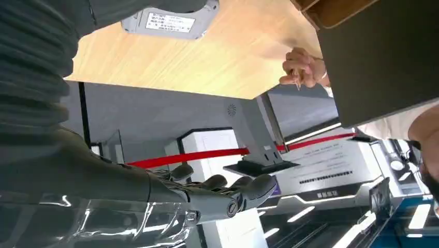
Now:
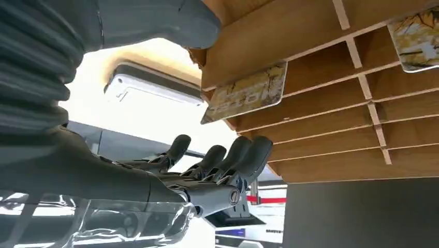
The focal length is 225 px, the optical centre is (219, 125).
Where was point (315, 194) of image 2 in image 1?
[356, 54]
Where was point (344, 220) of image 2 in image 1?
[394, 58]
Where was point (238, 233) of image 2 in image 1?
[274, 192]
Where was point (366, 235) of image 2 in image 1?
[422, 59]
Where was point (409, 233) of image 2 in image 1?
out of view
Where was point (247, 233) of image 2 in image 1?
[282, 190]
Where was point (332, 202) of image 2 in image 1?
[376, 51]
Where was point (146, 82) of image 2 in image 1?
out of view
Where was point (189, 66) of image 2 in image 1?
out of view
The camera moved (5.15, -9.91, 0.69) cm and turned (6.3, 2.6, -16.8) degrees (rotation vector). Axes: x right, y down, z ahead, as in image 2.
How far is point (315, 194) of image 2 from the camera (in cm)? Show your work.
In image 1: (356, 54)
Lens distortion: small
Corrected for the turn = (356, 54) rotated by (-6.3, -2.6, 16.8) degrees = (351, 120)
Shift in y = 120 - 194 = -74 px
Pixels from centre = 120 - 125 = -5 px
Depth = (focal length * move down - pixels from centre * move ahead) / shift = (225 * (-9.91) - (-5) * 0.69) / (-74) = (-2229.75 - (-3.45)) / (-74) = -2226.3 / (-74) = 30.1 cm
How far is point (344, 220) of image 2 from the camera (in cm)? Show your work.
In image 1: (394, 58)
Lens distortion: small
Corrected for the turn = (394, 58) rotated by (-6.3, -2.6, 16.8) degrees = (384, 135)
Shift in y = 135 - 220 = -85 px
Pixels from centre = 135 - 125 = 10 px
Depth = (focal length * move down - pixels from centre * move ahead) / shift = (225 * (-9.91) - 10 * 0.69) / (-85) = (-2229.75 - 6.9) / (-85) = -2236.65 / (-85) = 26.3 cm
